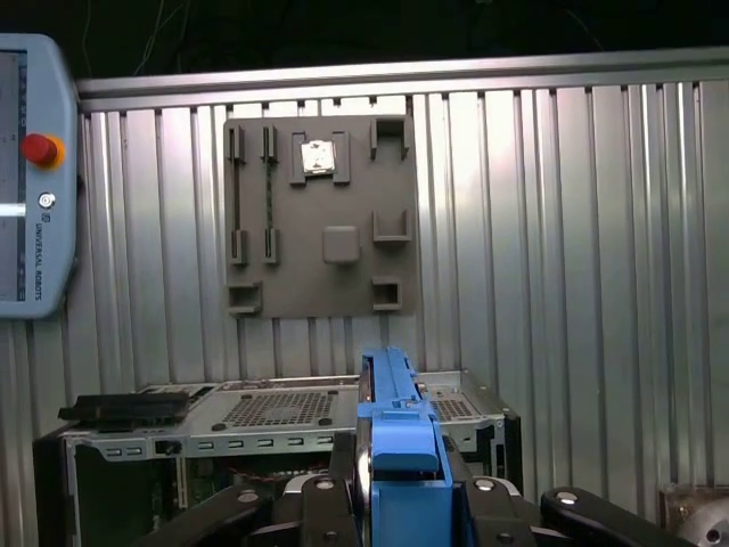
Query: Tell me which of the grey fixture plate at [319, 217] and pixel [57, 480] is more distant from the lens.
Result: The grey fixture plate at [319, 217].
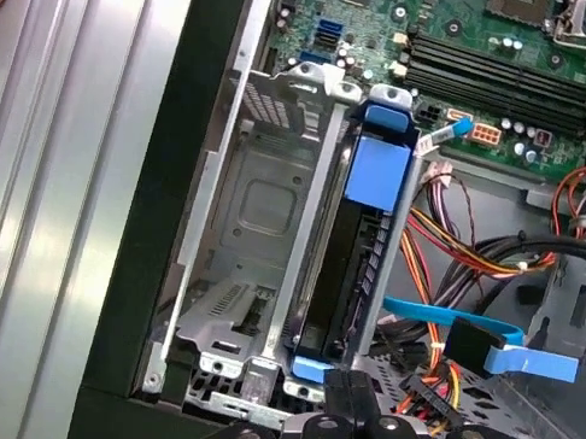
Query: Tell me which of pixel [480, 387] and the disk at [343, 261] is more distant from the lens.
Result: Pixel [480, 387].
